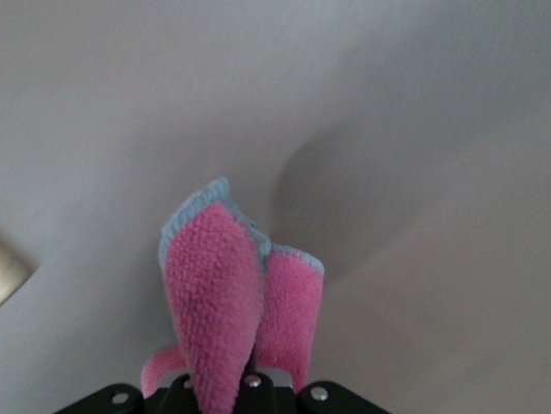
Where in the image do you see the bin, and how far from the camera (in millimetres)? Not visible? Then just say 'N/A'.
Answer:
N/A
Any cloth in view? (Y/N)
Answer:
Y
